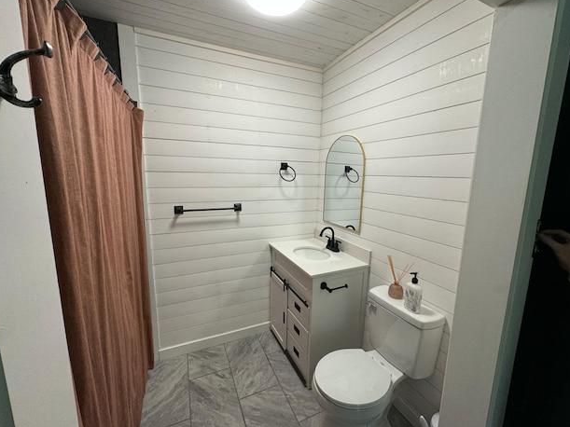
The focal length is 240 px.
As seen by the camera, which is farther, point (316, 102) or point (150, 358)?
point (316, 102)

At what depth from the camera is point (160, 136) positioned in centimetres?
178

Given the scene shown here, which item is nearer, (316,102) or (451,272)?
(451,272)

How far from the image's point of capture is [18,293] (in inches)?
16.6

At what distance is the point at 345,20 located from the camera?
149 cm

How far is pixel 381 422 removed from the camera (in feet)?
4.38

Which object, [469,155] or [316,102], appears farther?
[316,102]

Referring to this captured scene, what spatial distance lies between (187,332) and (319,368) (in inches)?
50.5

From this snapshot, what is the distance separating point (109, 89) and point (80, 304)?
94cm

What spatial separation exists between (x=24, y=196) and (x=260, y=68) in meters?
1.96

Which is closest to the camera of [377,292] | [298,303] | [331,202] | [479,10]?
[479,10]

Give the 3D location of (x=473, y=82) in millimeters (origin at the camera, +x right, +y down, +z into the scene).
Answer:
(887, -617, 1096)

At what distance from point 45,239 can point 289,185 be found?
1.84m

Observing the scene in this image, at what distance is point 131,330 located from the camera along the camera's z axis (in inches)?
49.9

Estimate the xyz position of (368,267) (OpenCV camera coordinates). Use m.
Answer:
(0.61, 0.39, 1.74)

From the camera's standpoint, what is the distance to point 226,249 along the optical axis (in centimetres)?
210

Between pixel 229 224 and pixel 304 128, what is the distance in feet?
3.66

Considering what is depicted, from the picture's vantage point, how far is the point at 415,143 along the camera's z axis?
4.53 feet

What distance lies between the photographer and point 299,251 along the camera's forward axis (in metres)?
2.13

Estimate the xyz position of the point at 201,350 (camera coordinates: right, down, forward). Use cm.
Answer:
(-73, 120, 212)

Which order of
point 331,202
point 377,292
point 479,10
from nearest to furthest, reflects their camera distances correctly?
point 479,10
point 377,292
point 331,202

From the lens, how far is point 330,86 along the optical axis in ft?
6.87

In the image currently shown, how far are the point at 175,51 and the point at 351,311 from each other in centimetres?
230
